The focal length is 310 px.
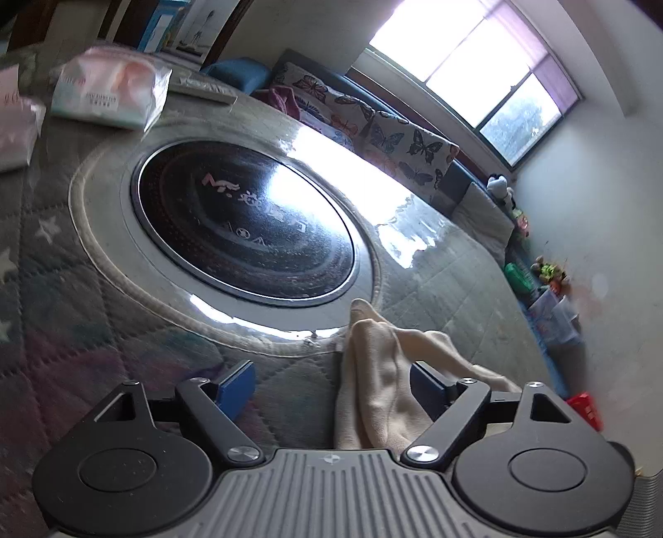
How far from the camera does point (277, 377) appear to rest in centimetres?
17.7

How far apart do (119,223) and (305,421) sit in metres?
0.181

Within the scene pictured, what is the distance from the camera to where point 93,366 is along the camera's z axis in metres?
0.114

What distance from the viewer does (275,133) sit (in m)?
0.420

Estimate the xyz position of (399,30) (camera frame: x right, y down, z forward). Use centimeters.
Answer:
(56.3, -220.8, 187.1)

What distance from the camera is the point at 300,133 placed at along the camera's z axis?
0.480 m

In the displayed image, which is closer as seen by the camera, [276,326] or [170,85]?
[276,326]

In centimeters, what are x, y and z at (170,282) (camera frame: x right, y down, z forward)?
(-10.2, -0.5, 17.4)

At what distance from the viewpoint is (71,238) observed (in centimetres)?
14.0

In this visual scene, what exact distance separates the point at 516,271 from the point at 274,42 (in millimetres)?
2301

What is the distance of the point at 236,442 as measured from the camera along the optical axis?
2.56 inches

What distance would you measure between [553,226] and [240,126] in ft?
9.075

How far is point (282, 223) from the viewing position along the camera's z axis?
0.287 metres

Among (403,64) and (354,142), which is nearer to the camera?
(354,142)

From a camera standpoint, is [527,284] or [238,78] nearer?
[238,78]

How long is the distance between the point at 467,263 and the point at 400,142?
1.458m

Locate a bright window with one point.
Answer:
(477, 58)

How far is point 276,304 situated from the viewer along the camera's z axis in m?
0.219
